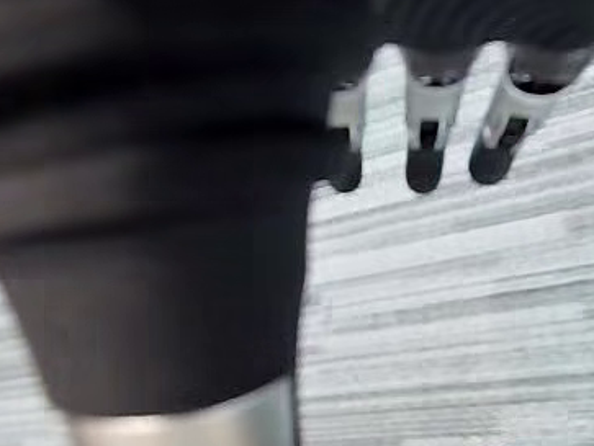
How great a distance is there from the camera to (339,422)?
542mm

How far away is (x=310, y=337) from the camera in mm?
600

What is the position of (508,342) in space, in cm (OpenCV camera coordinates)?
(21.9, 12.3, 48.3)

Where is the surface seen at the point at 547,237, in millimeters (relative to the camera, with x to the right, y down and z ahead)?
(264, 14, 503)

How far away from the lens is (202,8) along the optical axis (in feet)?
0.14

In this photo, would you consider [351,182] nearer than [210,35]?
No

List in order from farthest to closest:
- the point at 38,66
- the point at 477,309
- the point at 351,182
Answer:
the point at 477,309, the point at 351,182, the point at 38,66

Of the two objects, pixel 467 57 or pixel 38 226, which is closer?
pixel 38 226

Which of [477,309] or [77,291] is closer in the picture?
[77,291]

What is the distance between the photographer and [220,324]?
49mm

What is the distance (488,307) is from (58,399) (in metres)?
0.51

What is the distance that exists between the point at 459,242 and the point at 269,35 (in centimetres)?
53.6

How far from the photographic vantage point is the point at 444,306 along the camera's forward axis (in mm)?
529

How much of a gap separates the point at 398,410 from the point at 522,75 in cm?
48.2

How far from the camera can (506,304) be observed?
0.50 m

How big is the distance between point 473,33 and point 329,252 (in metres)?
0.56

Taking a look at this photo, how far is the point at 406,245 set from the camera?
578 mm

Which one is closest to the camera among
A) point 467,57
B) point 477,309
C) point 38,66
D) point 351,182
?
point 38,66

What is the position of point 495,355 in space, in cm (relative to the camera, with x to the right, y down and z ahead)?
(20.6, 13.7, 48.4)

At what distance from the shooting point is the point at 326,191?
0.66m

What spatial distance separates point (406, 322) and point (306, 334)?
0.428 feet

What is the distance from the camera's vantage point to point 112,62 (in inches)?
1.70

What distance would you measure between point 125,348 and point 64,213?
1.3 cm
